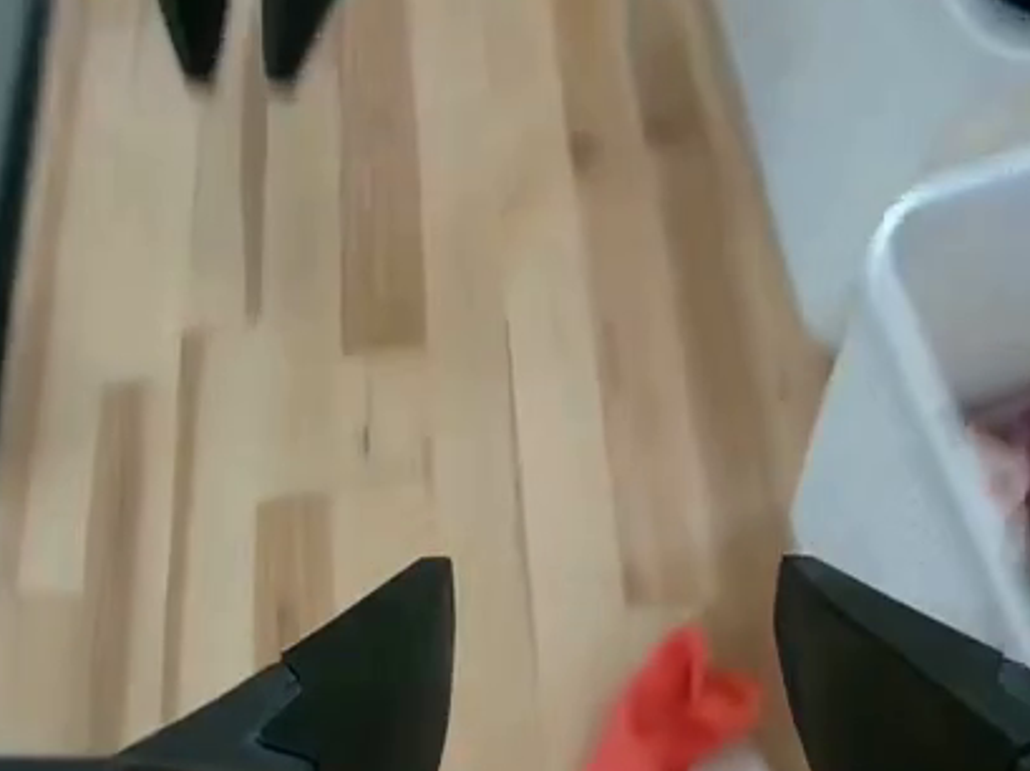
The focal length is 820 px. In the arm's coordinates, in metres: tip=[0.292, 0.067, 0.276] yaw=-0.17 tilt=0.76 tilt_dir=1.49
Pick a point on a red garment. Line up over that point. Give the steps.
Red garment: at (671, 757)
Going straight down, the gripper lands at: (603, 731)
Offset right in the image ≈ 0.027 m
Offset up in the image ≈ -0.011 m
Image right, in the arm's axes = (cos(yaw), sin(yaw)) = (cos(-0.17), sin(-0.17)) = (0.986, -0.169)
Image up, in the arm's axes = (-sin(yaw), cos(yaw)) = (0.169, 0.986)
Move = offset right · image right + offset up · image up = 0.027 · (0.986, -0.169) + (-0.011) · (0.169, 0.986) = (0.025, -0.015) m
New position = tip + move = (0.292, 0.067) + (0.025, -0.015) = (0.317, 0.052) m
Length of the move = √(0.025² + (-0.015)²) = 0.029 m
Lined up already (within 0.02 m)? 0.029 ≥ 0.02, so no
